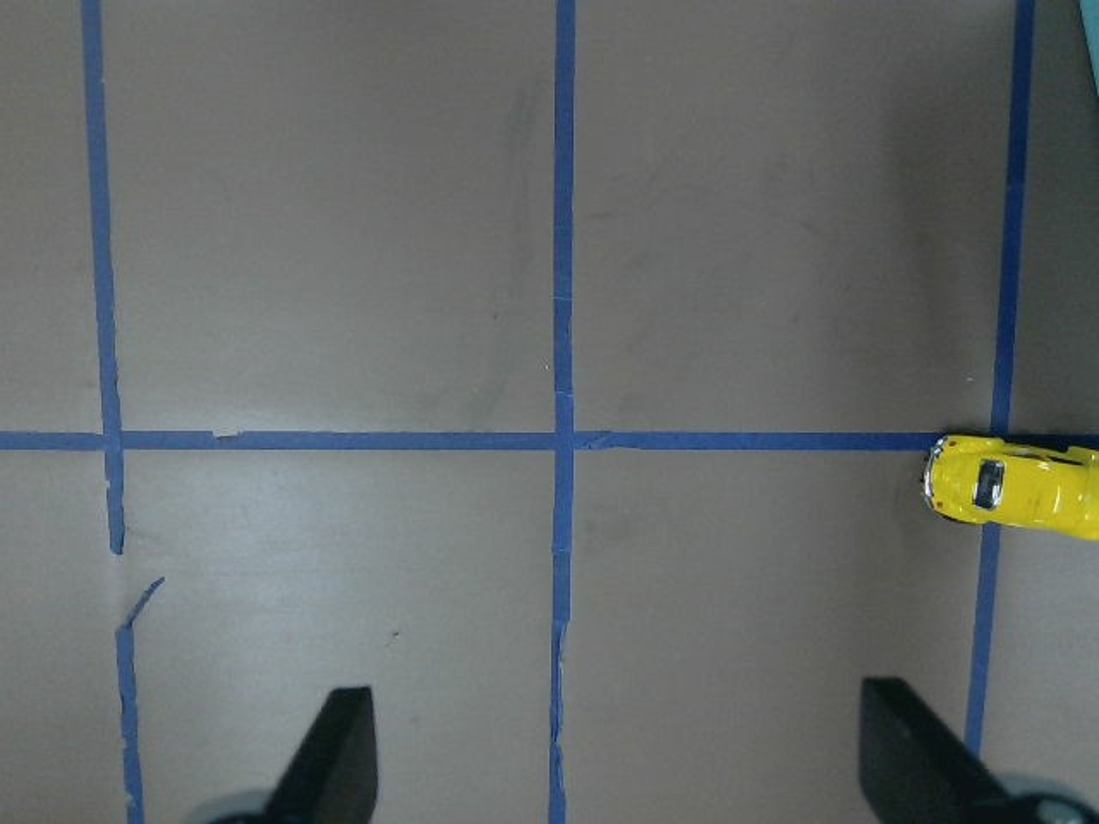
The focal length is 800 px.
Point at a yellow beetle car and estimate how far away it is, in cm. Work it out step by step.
Location: (979, 479)
Edges: (1008, 525), (1017, 444)
Size in the image = √((1017 − 1008)² + (525 − 444)²) = 81 px
Actual size ≈ 4.3 cm
Depth = focal length × actual size ÷ size in the image = 800 × 4.3 ÷ 81 = 42.5 cm
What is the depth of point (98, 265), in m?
0.425
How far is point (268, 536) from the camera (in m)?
0.445
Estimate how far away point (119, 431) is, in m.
0.436
